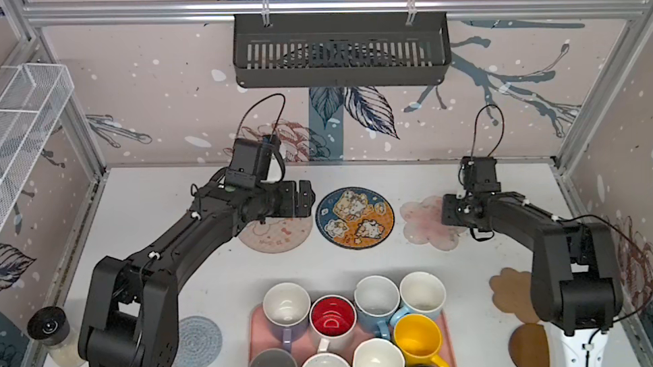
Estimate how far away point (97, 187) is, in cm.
125.5
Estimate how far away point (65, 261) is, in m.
1.113
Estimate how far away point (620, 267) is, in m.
1.062
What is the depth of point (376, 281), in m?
0.894
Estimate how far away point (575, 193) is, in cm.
123.1
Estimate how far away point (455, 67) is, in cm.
108.2
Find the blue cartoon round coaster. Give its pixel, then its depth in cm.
(358, 216), 113.1 cm
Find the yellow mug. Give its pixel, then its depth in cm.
(417, 337), 90.3 cm
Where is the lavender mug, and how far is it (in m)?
(287, 306), 0.947 m
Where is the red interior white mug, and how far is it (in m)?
(332, 319), 0.938 m
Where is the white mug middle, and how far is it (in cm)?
(380, 363), 80.9 cm
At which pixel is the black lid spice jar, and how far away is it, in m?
(42, 324), 0.834 m
